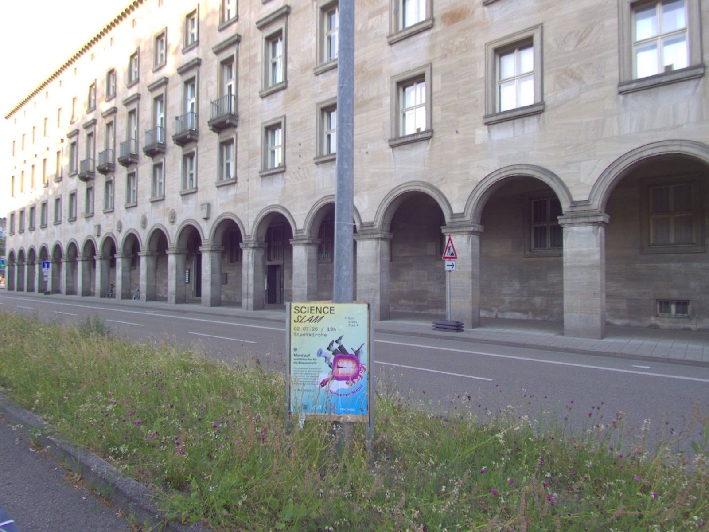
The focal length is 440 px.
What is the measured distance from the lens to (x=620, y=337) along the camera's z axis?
42.6 feet

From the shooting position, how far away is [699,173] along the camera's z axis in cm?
1415

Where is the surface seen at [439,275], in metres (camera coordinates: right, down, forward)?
(3.59, 0.39, 19.20)

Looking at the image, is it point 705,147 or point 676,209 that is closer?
point 705,147

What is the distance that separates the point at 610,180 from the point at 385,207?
7.13m

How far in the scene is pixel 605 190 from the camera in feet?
41.1

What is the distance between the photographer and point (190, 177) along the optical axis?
25913 millimetres

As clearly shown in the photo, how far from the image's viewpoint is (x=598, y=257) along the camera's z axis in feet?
41.3

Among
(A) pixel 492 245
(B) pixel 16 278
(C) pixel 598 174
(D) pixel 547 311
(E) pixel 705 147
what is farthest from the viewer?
(B) pixel 16 278

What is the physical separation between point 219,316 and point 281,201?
19.4 ft

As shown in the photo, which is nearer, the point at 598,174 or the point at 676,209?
the point at 598,174

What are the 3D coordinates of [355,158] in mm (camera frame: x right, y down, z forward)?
(1, -838, 3557)

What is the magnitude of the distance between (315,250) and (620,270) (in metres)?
11.4

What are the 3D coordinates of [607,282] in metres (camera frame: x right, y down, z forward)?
(7.06, 0.45, 13.01)

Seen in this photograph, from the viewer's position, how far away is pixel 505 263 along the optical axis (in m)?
17.6

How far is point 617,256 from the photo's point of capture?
15.4 metres

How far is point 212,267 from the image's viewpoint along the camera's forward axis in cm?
2367

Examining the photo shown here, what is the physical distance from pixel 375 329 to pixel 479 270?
3940 millimetres

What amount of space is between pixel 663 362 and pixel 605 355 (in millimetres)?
1071

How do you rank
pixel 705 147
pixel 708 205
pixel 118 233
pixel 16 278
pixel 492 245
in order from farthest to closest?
pixel 16 278 → pixel 118 233 → pixel 492 245 → pixel 708 205 → pixel 705 147

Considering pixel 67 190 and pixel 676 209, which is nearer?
pixel 676 209

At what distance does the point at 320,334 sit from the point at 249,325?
410cm

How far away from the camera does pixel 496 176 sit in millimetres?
14275
